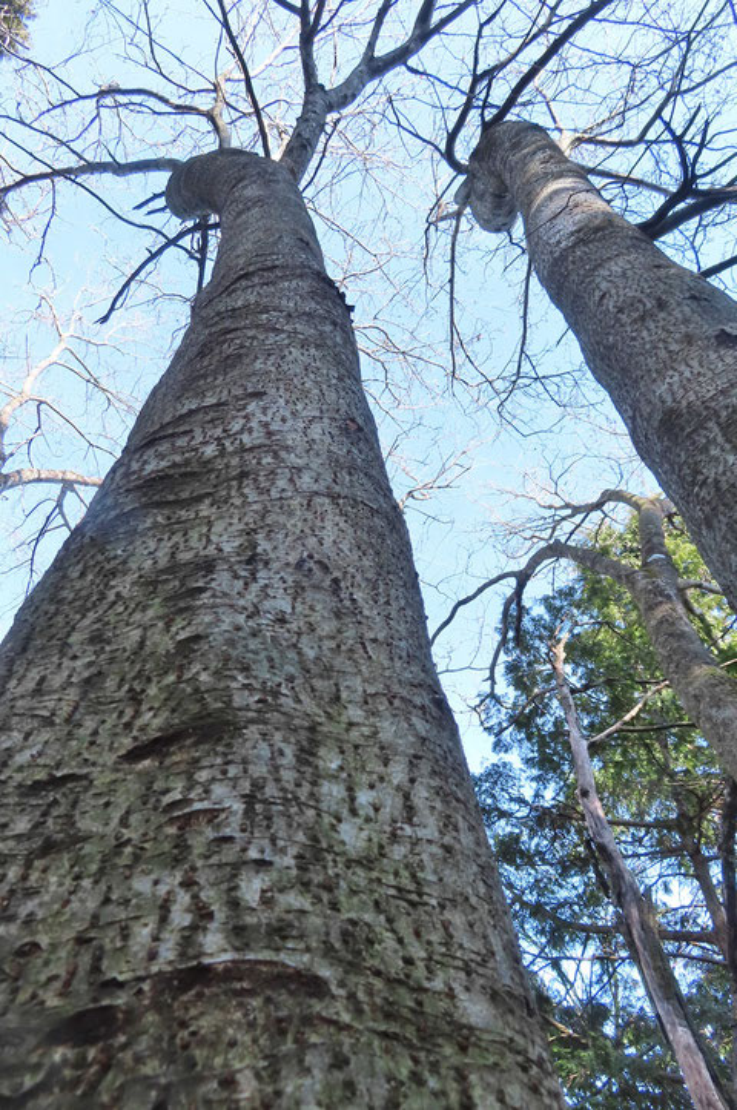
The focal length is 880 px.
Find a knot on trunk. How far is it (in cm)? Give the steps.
Pixel: (209, 181)
Edge pixels: (168, 204), (257, 154)
Apparent size = √((257 − 168)² + (204 − 154)²) = 102 px
Real size ≈ 45.0 cm
Distance = focal length × real size / apparent size = 880 × 45.0 / 102 = 388.2 cm
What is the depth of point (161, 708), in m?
1.407
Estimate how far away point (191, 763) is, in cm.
134.3
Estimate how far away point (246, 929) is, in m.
1.222
